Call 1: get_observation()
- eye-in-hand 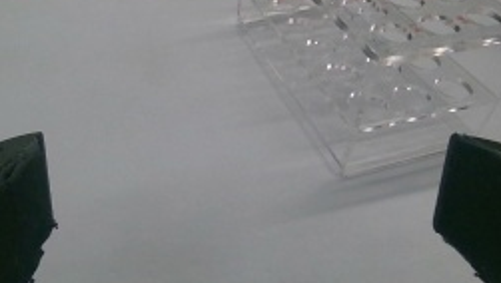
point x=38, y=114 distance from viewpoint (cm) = 24
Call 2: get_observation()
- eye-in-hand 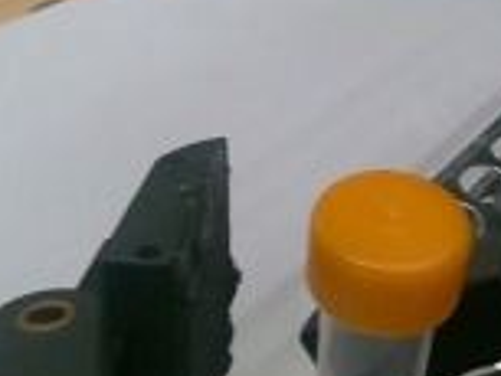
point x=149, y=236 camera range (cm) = 8
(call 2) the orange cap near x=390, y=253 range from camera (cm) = 9
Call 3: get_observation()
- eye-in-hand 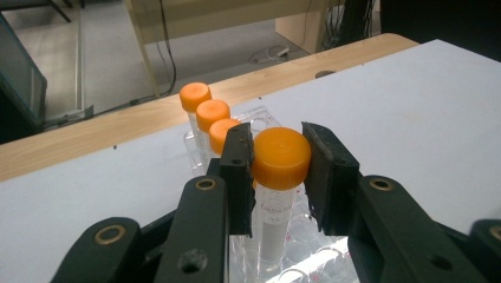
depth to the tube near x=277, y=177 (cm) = 9
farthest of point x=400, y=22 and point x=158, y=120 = point x=400, y=22
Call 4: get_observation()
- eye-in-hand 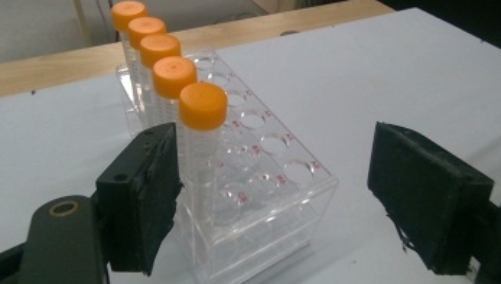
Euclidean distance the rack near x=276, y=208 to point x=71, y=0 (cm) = 238
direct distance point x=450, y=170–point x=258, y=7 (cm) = 223
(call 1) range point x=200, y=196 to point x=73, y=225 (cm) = 6
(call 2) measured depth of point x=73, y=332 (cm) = 7
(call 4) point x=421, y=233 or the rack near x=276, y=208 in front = point x=421, y=233
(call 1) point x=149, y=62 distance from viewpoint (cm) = 28
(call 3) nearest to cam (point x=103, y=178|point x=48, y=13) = point x=103, y=178
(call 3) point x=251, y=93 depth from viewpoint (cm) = 42
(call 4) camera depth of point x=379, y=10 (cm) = 58
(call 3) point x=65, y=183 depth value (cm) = 27
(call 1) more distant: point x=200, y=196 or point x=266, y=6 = point x=266, y=6
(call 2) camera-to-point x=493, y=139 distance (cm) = 25
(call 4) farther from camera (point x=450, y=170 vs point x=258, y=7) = point x=258, y=7
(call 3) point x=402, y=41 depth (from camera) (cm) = 53
